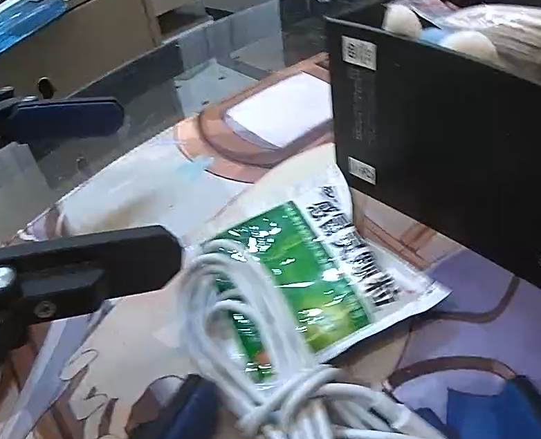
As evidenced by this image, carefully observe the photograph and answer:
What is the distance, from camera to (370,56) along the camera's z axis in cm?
12.8

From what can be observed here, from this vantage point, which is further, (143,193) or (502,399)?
(143,193)

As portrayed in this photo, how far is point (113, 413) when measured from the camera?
126mm

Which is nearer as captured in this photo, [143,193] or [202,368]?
[202,368]

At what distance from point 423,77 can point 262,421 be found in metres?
0.107

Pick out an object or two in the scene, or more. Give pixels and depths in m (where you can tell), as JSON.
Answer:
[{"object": "coiled white cable", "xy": [337, 436]}, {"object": "green-and-white sachet", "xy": [309, 264], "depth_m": 0.140}]

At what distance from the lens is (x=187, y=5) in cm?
168.4

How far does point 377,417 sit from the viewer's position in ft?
0.321

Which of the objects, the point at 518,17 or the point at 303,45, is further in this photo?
the point at 303,45

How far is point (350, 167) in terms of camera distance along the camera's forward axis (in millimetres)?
170

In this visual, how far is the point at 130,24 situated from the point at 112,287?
65.6cm

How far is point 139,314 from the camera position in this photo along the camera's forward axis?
153 mm

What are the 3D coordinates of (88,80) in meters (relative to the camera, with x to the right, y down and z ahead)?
(-0.304, -0.229, 0.623)

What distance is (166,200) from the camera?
19.6cm

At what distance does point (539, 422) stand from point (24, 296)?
11.9cm

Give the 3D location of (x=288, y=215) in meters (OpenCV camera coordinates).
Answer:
(0.006, -0.002, 0.157)

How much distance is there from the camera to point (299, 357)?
4.27 inches

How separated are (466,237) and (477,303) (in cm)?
2.6
